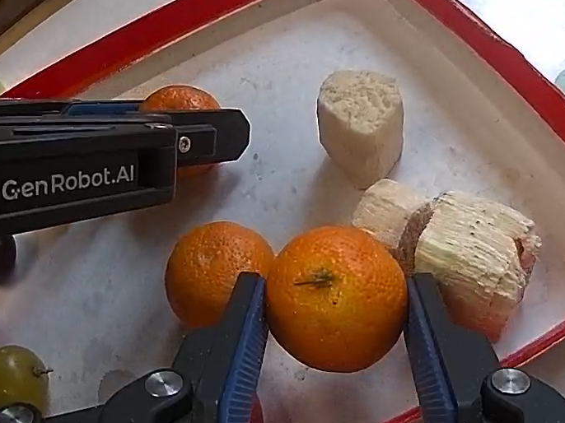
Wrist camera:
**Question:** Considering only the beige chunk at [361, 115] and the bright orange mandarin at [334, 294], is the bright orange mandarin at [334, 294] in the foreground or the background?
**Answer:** The foreground.

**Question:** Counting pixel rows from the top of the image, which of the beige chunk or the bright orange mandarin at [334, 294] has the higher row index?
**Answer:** The bright orange mandarin.

